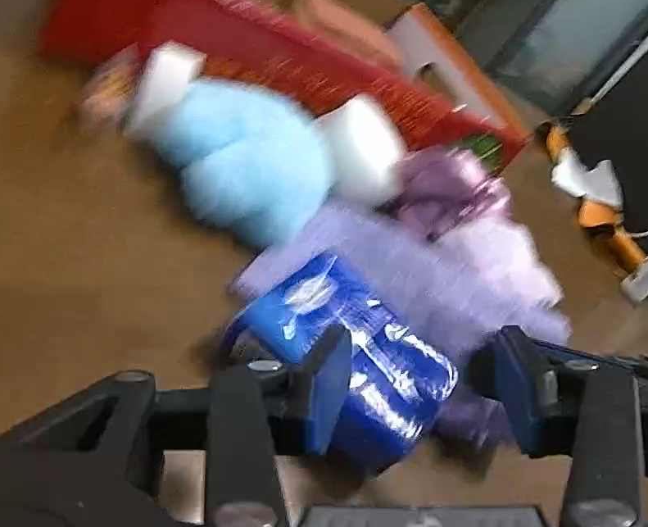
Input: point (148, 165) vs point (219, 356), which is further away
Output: point (148, 165)
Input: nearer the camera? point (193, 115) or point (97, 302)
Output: point (97, 302)
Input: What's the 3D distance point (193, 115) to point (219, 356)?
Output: 10.8 cm
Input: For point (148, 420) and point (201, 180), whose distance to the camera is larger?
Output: point (201, 180)
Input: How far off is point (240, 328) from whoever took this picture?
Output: 20.6 cm
